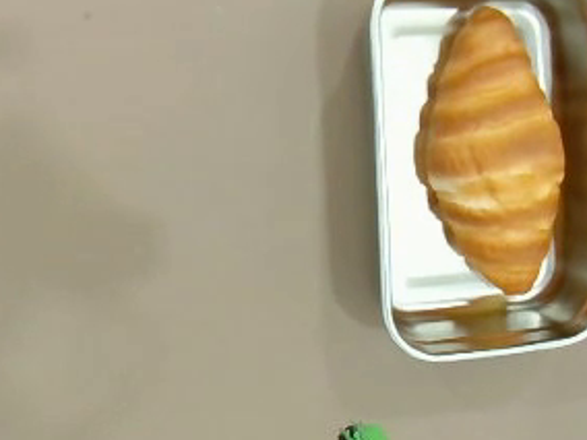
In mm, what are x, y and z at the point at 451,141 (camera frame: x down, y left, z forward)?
(-38, -77, 360)

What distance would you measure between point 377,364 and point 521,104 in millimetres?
159

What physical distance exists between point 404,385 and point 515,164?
0.14m

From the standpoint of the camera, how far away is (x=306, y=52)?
1.235ft

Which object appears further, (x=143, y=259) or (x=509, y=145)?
(x=143, y=259)

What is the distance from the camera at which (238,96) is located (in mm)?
375

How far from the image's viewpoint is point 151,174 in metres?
0.37

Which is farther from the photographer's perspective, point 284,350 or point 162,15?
point 284,350

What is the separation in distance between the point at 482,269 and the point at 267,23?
16.7 cm

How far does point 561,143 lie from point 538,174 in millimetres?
25

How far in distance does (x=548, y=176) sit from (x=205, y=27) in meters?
0.18

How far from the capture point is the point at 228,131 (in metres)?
0.38

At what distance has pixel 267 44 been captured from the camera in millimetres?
373

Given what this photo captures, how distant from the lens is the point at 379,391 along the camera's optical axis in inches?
16.12

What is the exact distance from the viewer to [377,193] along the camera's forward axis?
36.8 centimetres

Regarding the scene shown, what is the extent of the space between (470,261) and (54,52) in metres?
0.24

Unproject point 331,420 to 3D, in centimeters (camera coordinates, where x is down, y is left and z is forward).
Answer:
(11.1, -2.3, 40.8)

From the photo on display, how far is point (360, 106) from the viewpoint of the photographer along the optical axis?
1.264ft

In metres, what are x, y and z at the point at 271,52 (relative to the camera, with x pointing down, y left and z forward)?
(-0.085, 0.010, 0.374)

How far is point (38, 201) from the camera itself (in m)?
0.37
